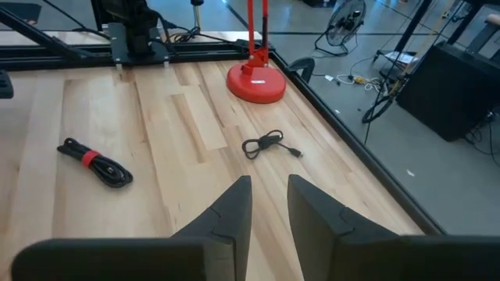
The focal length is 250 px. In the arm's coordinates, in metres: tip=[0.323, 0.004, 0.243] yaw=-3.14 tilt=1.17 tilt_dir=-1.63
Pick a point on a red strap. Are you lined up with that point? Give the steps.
Red strap: at (91, 154)
Spot straight below the gripper: below the image
Error right in the image ≈ -0.216 m
Error up in the image ≈ 0.190 m
Image right, in the arm's axes = (cos(yaw), sin(yaw)) = (cos(-3.14), sin(-3.14)) = (-1.000, -0.002)
Image up, in the arm's axes = (-sin(yaw), cos(yaw)) = (0.002, -1.000)
Move = error right × image right + error up × image up = -0.216 × (-1.000, -0.002) + 0.190 × (0.002, -1.000) = (0.216, -0.190) m
Target = tip + move = (0.323, 0.004) + (0.216, -0.190) = (0.539, -0.186) m
Distance to move = √(0.216² + (-0.190)²) = 0.288 m
Lined up (within 0.02 m)? 0.288 ≥ 0.02, so no
